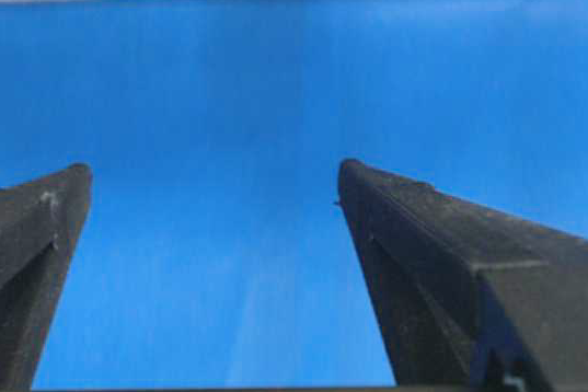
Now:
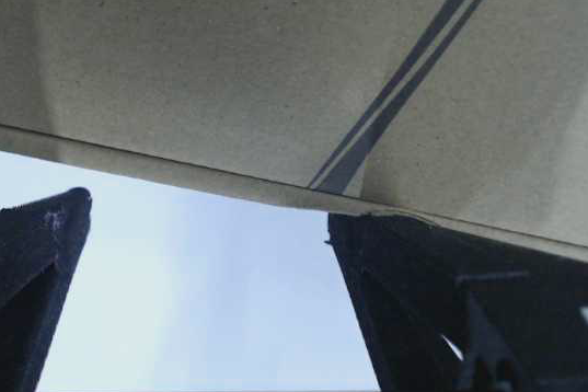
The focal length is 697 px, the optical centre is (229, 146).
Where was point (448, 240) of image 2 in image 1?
on the gripper
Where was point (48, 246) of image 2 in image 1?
on the gripper
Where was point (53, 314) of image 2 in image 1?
on the gripper
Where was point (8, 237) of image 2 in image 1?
on the gripper
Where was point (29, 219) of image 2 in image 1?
on the gripper
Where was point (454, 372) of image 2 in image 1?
on the gripper
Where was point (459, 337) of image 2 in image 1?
on the gripper
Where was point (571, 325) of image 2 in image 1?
on the gripper
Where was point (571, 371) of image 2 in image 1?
on the gripper
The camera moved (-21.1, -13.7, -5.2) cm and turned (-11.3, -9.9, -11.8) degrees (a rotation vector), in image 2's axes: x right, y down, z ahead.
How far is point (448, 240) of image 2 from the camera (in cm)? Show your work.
Match in image 1: it moves with the camera, so can't triangulate
Depth by eye ≈ 11.0 cm
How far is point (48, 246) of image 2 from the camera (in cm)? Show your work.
Match in image 1: it moves with the camera, so can't triangulate
Depth by eye ≈ 13.3 cm
